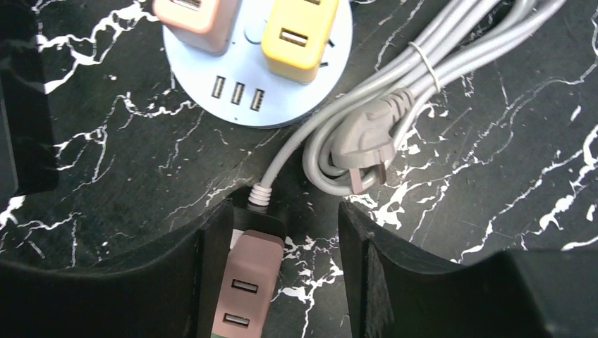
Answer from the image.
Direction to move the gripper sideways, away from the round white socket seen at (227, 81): right.
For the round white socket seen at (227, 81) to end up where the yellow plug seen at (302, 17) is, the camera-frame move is 4 cm right, 1 cm up and 5 cm back.
